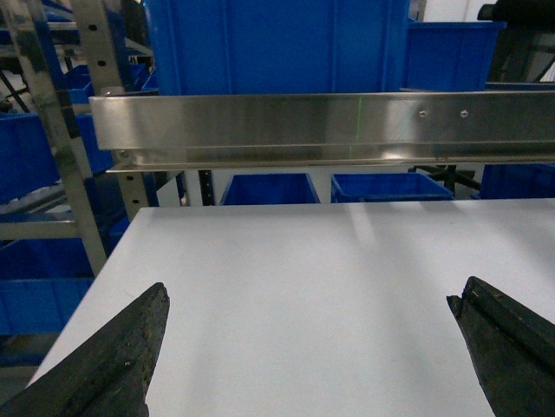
The distance from the camera to pixel (423, 299) is 38.8 cm.
From the viewpoint of this photo, pixel (153, 241) is 49.3 cm away.
Pixel (432, 232) sits 50.4 cm from the camera.
